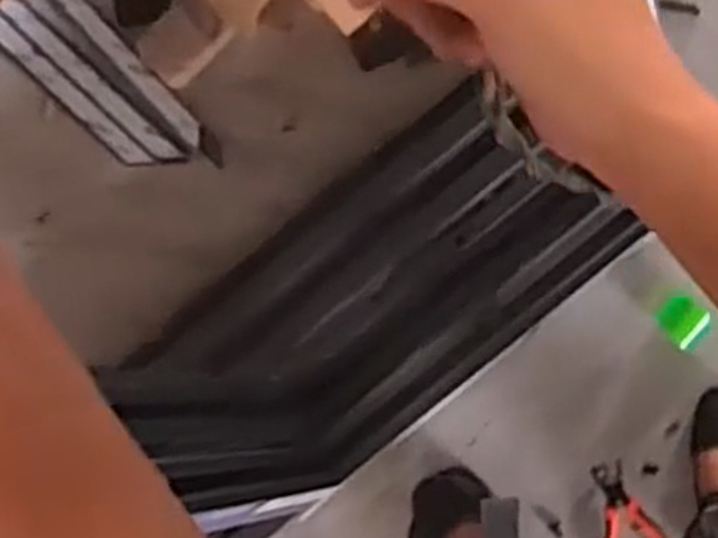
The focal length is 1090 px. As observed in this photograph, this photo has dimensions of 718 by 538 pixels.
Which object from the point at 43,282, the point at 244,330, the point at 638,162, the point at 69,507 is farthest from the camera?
the point at 43,282

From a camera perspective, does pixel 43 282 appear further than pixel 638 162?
Yes

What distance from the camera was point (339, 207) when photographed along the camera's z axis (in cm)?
145.3

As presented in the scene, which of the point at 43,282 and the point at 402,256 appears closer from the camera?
the point at 402,256

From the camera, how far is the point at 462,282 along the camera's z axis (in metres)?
1.455

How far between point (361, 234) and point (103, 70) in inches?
16.92

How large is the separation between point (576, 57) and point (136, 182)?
4.280 ft

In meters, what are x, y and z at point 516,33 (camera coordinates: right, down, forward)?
(0.048, -0.071, 0.332)

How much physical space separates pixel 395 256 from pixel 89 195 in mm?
448

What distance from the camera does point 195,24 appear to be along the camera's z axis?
5.060 ft

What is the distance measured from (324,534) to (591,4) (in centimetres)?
119.5

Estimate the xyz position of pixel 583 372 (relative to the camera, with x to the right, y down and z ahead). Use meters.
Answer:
(0.304, 0.140, 1.438)

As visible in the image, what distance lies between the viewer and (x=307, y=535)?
1.432m

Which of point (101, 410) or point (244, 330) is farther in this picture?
point (244, 330)

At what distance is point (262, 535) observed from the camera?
56.00 inches

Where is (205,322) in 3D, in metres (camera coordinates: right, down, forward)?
(-0.189, 0.070, 1.424)

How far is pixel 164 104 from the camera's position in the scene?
5.119 feet

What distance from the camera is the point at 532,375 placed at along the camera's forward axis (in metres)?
1.450

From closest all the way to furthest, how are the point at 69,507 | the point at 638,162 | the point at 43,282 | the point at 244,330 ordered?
the point at 638,162
the point at 69,507
the point at 244,330
the point at 43,282

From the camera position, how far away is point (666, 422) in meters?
1.391

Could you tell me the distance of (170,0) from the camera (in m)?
1.555

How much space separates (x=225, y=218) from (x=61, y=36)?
329 millimetres

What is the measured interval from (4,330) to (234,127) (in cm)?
115.8
